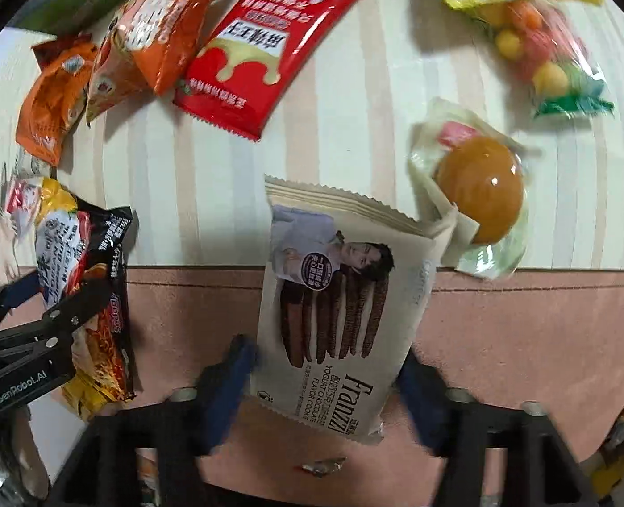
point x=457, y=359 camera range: 120 millimetres.
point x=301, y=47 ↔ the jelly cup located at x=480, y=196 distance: 91 millimetres.
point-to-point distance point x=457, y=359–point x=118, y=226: 194 millimetres.
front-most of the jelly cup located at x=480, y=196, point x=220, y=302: The jelly cup located at x=480, y=196.
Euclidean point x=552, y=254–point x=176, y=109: 195 millimetres.
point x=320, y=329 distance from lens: 99 millimetres.
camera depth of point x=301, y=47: 91 millimetres.
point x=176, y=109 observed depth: 112 millimetres.
